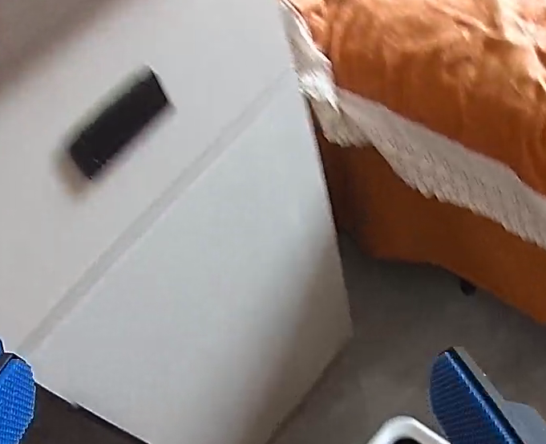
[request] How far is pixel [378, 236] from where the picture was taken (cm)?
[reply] That's 81.9 cm.
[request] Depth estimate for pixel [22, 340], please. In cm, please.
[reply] That's 29.1 cm.
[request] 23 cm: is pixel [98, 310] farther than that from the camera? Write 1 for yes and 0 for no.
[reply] 1
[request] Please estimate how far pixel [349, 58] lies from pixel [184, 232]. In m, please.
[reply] Close to 0.351 m.
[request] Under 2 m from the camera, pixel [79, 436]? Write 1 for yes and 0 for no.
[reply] 1
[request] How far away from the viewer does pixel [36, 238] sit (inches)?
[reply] It's 10.7 in away.
